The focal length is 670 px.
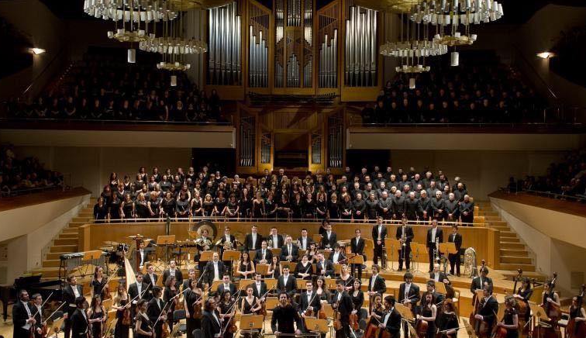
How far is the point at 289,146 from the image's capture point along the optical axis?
1990cm

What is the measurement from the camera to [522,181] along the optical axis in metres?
17.2

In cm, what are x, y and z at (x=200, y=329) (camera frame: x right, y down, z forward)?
(-135, 234, 990)

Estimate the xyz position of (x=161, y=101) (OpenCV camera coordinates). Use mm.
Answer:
(-3510, -1813, 17964)

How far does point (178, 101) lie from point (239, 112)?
1.71m

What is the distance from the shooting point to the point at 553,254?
1433cm

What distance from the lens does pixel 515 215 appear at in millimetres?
15957

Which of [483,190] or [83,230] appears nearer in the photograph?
[83,230]

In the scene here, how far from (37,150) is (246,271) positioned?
31.2 feet

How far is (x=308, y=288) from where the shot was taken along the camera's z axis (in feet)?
33.7

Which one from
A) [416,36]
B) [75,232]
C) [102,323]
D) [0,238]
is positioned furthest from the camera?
[416,36]

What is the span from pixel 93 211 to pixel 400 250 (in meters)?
7.44

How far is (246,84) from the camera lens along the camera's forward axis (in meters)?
20.1

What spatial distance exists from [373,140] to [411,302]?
26.0ft

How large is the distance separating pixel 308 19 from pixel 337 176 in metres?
4.95

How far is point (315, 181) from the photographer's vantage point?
16561 millimetres

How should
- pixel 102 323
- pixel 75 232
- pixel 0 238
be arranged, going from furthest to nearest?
pixel 75 232 → pixel 0 238 → pixel 102 323

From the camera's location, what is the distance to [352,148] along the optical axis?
18217mm

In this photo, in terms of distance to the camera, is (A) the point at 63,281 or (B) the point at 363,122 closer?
(A) the point at 63,281

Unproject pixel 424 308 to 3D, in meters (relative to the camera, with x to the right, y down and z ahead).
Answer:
(1.89, 2.01, 9.75)

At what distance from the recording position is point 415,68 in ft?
46.7

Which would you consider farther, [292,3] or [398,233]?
[292,3]

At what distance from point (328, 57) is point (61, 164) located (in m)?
8.44
